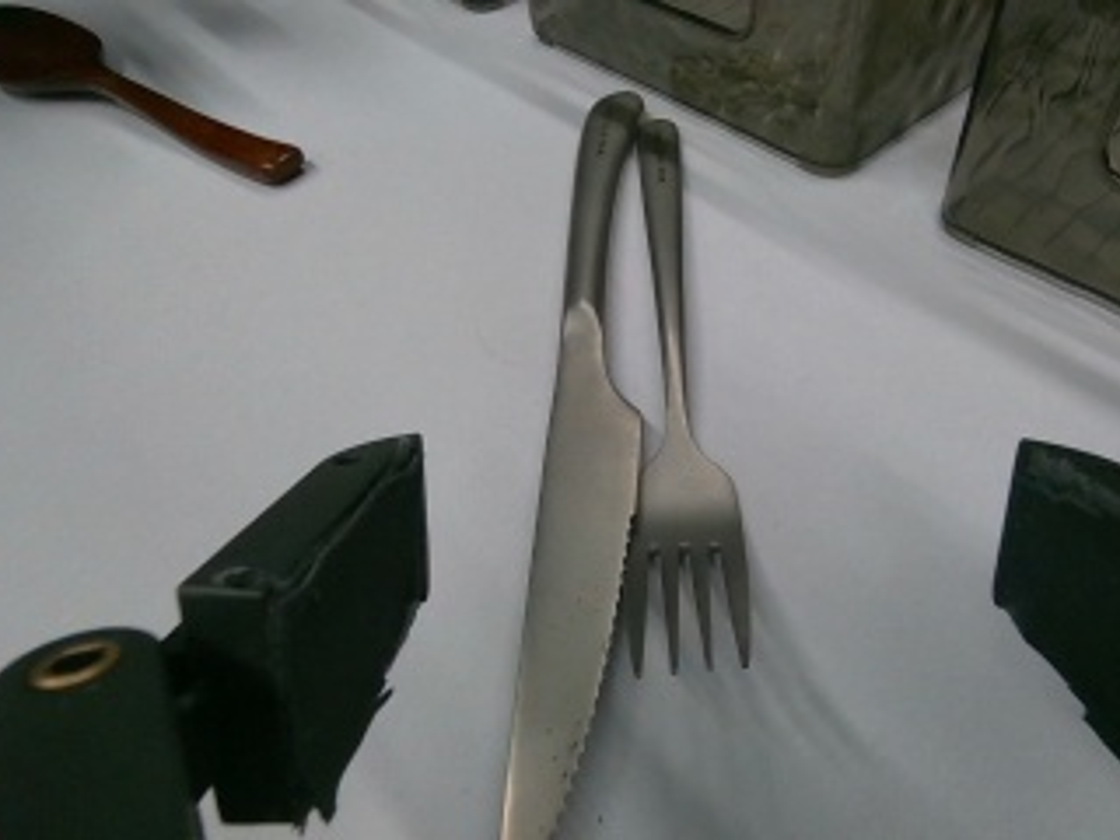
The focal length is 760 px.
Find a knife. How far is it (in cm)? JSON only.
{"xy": [593, 446], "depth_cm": 16.2}
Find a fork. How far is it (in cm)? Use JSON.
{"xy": [684, 530], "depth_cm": 14.9}
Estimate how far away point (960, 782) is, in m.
0.119
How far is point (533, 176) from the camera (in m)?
0.236
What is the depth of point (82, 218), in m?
0.241
